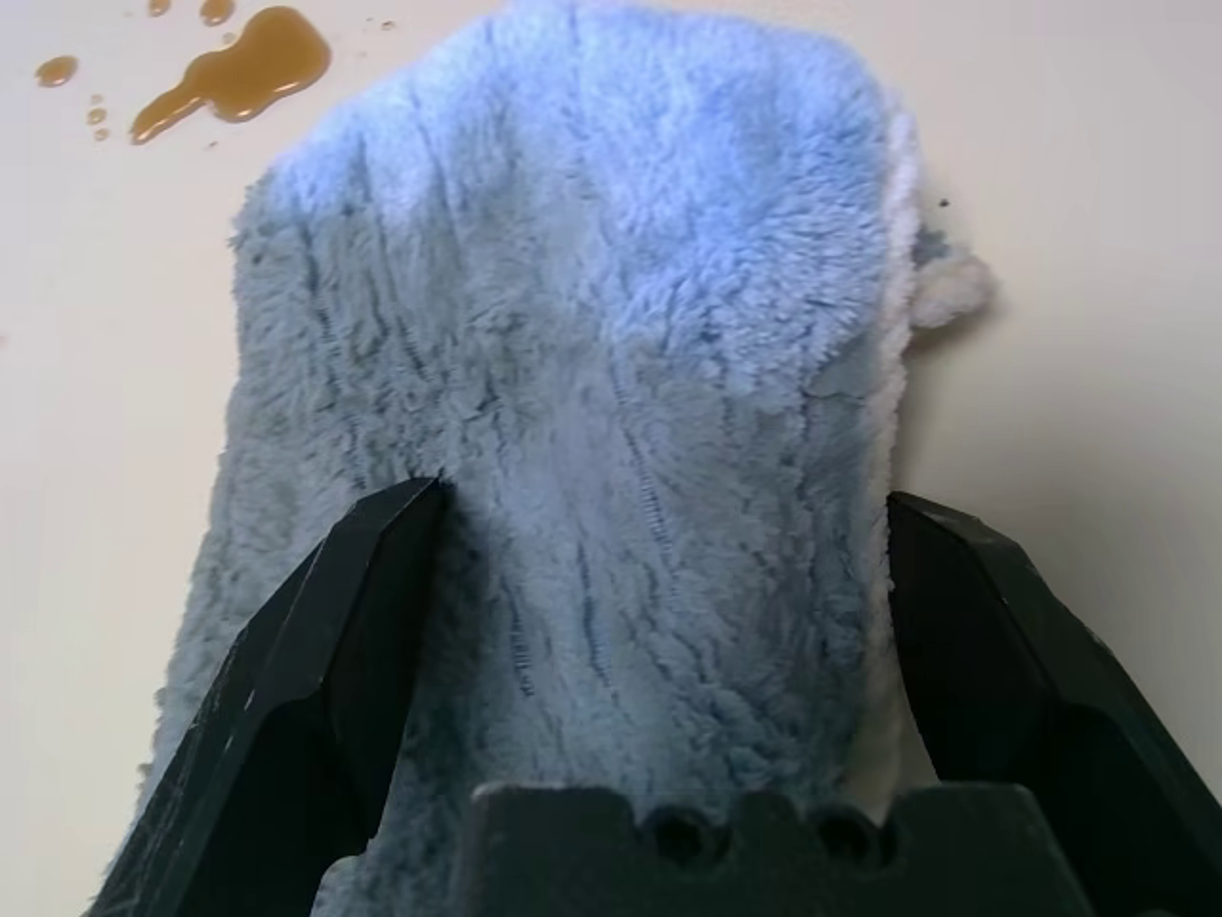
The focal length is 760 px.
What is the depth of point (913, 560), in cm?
11.0
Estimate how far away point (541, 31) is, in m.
0.13
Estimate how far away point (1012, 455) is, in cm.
13.3
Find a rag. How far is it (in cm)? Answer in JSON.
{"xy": [575, 383], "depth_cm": 12.0}
